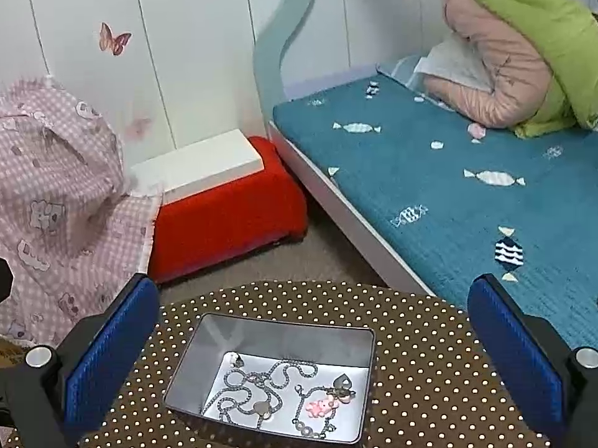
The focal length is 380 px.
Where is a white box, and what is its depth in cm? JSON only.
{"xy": [201, 163], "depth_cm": 134.1}
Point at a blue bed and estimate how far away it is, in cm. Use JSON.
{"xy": [592, 213], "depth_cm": 76.7}
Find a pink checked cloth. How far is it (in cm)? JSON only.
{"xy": [21, 188], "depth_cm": 68.8}
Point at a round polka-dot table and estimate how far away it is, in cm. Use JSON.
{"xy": [437, 435], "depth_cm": 23.6}
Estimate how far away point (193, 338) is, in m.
0.275
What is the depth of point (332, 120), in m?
1.379
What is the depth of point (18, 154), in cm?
72.6
